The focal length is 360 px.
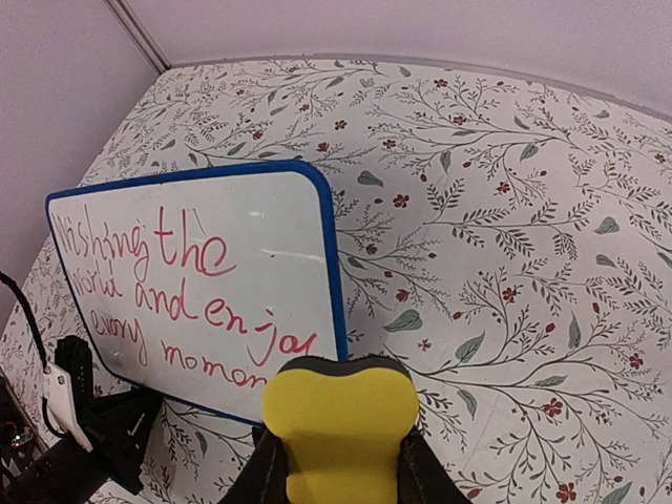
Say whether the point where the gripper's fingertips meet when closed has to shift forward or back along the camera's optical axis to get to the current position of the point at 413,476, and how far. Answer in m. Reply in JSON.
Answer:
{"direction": "back", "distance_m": 0.026}

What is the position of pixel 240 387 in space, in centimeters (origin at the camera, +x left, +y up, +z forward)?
(7.6, -10.8, 26.0)

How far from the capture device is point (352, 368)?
8.5 centimetres

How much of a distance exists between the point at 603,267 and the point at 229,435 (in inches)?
15.12

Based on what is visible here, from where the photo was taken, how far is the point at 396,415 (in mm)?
79

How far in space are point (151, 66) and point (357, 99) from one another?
574 millimetres

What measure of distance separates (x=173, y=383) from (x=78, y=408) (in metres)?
0.095

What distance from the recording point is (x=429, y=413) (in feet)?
0.865

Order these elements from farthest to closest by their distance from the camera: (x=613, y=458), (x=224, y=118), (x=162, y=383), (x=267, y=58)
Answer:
(x=267, y=58), (x=224, y=118), (x=162, y=383), (x=613, y=458)

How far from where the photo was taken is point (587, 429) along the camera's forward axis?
0.218 metres

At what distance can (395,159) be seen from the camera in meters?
0.384

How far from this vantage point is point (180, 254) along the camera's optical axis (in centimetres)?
23.0

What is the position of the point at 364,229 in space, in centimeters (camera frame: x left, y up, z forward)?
(-2.7, 2.1, 35.5)

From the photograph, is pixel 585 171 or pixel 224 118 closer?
pixel 585 171

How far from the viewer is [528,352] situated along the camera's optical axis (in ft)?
0.860

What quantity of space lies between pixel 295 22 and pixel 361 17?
11.8 centimetres

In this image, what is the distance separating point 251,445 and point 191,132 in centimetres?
45.5

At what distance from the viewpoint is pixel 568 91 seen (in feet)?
1.204

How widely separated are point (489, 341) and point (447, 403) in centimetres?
6.2

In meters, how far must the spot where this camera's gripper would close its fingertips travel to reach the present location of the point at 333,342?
0.118

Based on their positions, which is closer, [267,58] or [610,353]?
[610,353]

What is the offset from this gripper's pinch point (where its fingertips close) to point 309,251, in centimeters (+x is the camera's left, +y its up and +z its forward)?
(1.7, 5.2, 10.1)

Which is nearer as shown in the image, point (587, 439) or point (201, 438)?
point (587, 439)

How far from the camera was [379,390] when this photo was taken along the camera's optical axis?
8.0 cm

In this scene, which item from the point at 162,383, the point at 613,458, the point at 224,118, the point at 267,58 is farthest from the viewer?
the point at 267,58

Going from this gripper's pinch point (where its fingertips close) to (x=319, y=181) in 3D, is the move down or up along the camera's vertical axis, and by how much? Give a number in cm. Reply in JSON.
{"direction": "up", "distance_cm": 8.7}

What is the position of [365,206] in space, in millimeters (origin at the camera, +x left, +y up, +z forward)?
(-29, 45, 366)
